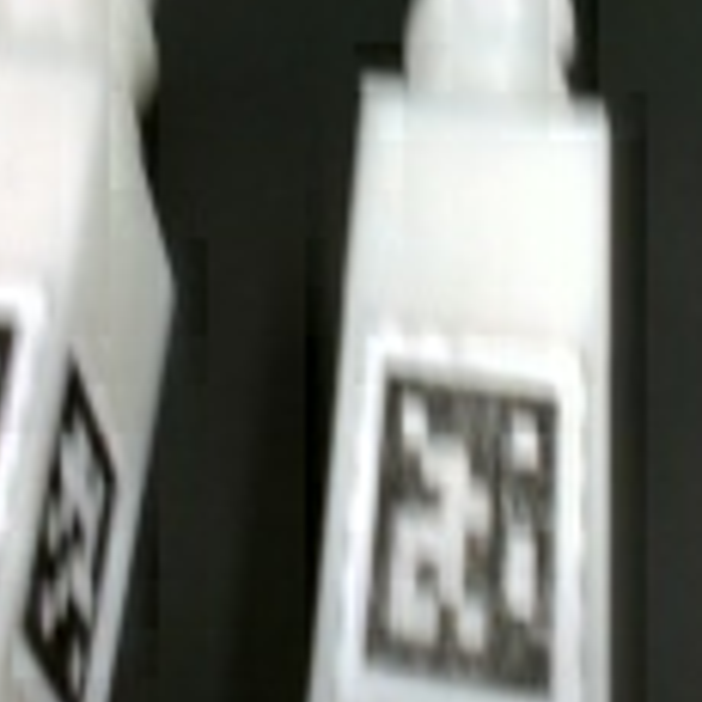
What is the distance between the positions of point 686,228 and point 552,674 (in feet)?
0.21

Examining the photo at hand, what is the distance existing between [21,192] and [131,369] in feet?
0.07

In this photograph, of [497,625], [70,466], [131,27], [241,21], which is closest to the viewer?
[497,625]

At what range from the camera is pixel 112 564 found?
0.13 metres

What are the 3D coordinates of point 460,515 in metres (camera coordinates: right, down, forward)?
(0.011, 0.010, 0.099)

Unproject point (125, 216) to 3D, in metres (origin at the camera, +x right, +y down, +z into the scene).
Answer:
(-0.029, -0.010, 0.127)

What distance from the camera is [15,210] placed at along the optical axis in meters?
0.12

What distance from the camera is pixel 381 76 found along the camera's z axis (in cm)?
15.6

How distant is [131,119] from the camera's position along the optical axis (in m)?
0.13

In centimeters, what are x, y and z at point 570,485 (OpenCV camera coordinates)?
(2.3, 0.8, 9.9)

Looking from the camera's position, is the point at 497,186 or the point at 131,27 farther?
the point at 131,27

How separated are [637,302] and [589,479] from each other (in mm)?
47

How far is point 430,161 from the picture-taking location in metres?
0.11

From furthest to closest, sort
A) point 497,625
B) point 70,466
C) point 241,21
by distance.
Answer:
1. point 241,21
2. point 70,466
3. point 497,625

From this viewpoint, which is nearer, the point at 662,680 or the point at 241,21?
the point at 662,680

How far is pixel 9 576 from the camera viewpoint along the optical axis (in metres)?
0.10

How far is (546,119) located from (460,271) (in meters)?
0.02

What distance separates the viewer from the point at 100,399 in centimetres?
12.3

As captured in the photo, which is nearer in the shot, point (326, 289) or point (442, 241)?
point (442, 241)

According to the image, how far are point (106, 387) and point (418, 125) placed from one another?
0.04 meters

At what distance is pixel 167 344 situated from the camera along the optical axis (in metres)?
0.14

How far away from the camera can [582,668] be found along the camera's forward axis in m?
0.09
